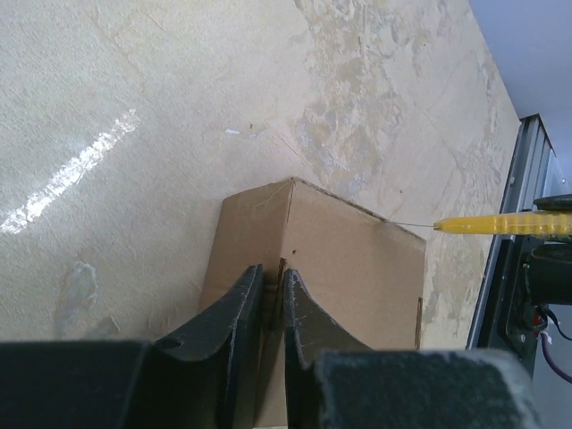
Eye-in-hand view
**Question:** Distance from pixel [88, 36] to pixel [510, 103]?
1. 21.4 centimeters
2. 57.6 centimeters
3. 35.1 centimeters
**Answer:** 2.

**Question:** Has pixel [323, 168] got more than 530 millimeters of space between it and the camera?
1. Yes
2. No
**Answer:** 2.

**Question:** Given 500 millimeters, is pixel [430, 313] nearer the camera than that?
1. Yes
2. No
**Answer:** 1.

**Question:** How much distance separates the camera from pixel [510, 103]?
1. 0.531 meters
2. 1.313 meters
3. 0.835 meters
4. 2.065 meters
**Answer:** 1.

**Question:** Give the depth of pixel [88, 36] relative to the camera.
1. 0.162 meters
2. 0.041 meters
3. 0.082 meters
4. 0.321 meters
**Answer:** 1.

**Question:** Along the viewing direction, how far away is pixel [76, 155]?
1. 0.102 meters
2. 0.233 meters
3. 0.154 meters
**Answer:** 3.

